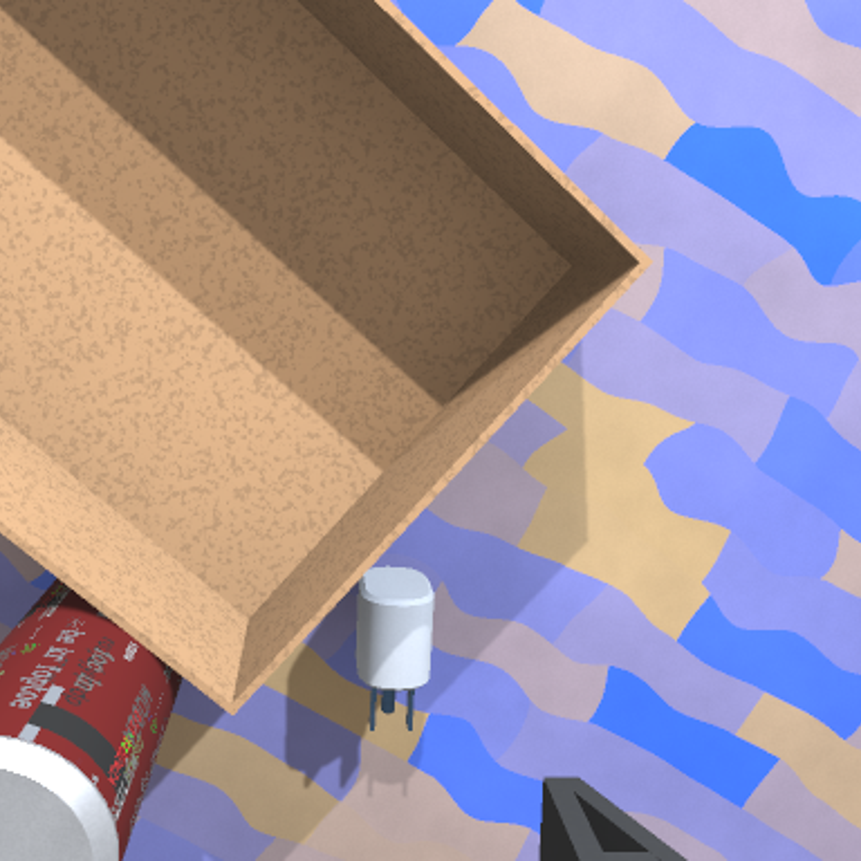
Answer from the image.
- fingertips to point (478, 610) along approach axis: 20.3cm
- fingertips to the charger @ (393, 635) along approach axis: 16.6cm
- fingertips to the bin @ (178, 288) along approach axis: 19.6cm
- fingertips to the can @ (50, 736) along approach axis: 7.4cm
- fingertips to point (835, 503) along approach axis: 20.9cm
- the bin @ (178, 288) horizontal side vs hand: Left
